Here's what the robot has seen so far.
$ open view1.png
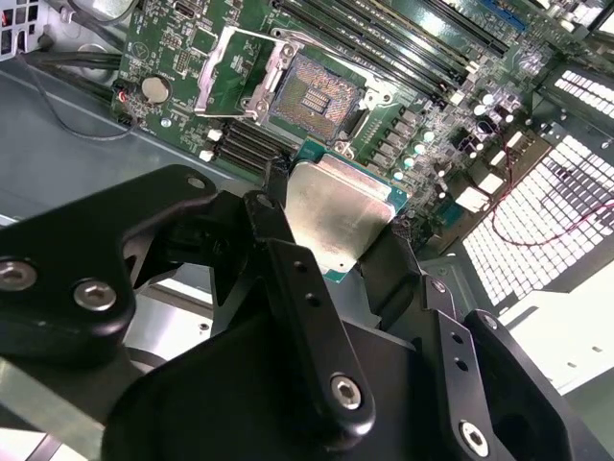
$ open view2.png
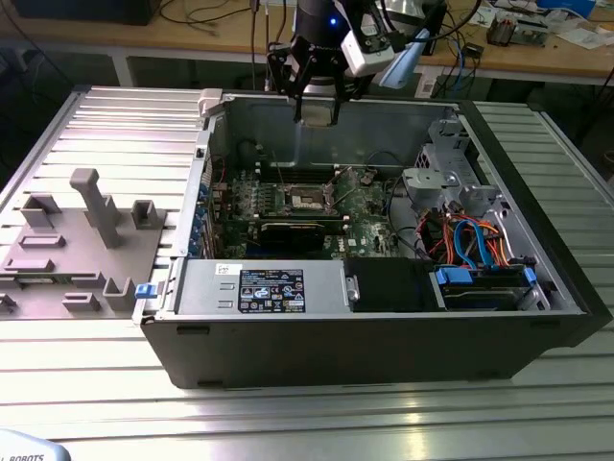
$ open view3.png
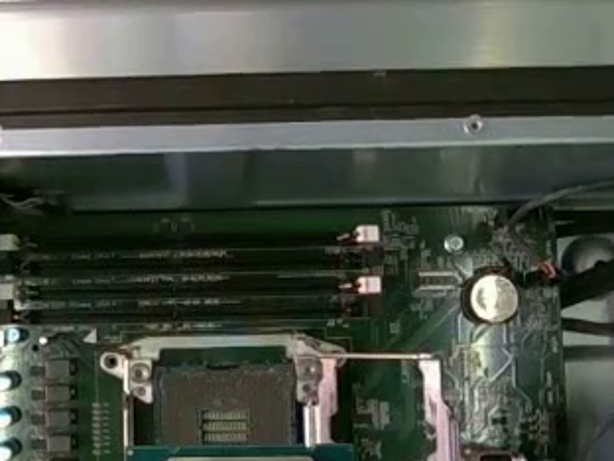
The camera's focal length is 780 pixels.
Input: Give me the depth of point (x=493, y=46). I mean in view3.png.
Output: 376 mm
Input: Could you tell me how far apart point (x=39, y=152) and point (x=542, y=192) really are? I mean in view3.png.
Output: 210 mm
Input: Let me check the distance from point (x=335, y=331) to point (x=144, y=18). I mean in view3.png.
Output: 169 mm
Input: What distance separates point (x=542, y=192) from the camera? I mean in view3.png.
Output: 322 mm
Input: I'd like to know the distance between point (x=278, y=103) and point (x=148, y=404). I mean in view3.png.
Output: 176 mm
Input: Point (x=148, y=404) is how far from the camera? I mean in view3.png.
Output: 317 mm
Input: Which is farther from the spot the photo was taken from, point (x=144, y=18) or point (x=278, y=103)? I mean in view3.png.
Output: point (x=144, y=18)
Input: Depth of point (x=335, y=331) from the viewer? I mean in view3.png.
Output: 332 mm
